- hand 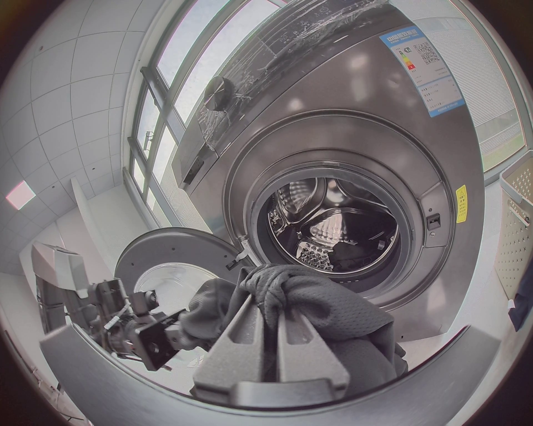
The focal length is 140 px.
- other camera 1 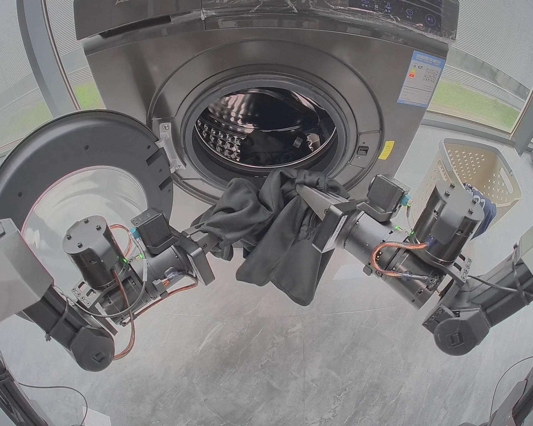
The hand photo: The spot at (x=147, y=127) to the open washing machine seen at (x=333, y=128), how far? I'd say 268.1 centimetres.
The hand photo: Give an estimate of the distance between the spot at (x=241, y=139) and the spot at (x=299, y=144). 9.8 centimetres
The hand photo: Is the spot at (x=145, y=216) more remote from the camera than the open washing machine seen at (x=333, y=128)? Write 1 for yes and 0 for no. 1
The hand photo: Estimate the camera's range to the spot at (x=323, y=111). About 14.9 centimetres.
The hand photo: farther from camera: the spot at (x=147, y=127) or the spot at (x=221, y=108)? The spot at (x=147, y=127) lies farther out.
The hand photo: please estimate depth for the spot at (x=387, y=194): About 15.7 centimetres.
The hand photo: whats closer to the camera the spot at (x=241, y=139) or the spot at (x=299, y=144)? It's the spot at (x=299, y=144).
